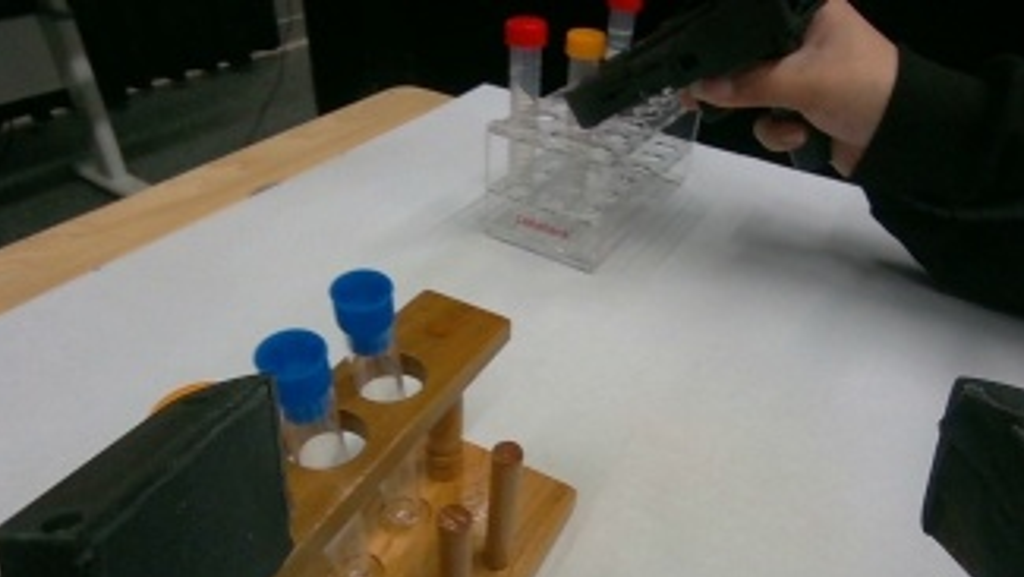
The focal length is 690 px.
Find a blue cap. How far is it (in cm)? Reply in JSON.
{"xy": [288, 354], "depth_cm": 15.7}
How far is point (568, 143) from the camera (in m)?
0.39
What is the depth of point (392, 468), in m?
0.19
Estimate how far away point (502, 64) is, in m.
1.17
